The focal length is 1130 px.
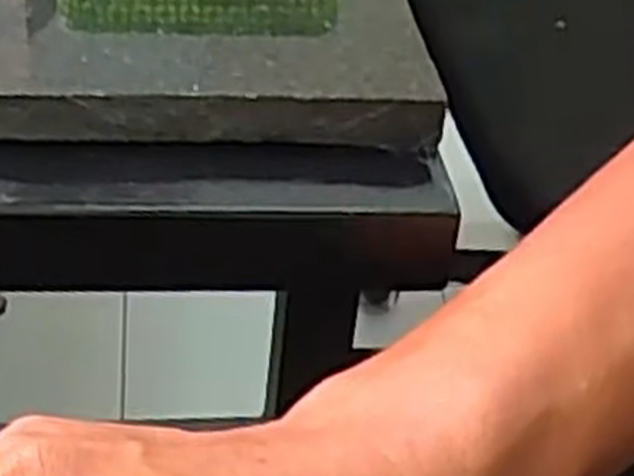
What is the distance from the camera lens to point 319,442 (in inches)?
10.86

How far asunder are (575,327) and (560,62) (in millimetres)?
1065

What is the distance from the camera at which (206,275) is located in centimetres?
35.3

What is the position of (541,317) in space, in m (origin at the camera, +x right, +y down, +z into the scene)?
(0.062, 0.022, 0.315)

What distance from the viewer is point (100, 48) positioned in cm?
36.6

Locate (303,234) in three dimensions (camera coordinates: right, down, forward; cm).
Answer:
(-0.4, -0.1, 34.9)

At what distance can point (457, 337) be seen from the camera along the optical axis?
0.312m

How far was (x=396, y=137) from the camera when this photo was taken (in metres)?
0.370

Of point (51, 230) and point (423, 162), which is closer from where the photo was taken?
point (51, 230)

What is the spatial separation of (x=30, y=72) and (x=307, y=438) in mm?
154

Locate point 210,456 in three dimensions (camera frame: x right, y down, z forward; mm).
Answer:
(-24, 49, 254)

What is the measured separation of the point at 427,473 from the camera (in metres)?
0.274

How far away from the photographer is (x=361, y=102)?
0.362 meters

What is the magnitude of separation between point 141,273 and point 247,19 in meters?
0.204

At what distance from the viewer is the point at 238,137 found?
364 millimetres

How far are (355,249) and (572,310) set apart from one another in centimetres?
7.2

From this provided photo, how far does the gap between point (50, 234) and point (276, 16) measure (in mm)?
221

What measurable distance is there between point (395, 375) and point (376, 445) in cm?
2.9

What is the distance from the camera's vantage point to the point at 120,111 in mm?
351
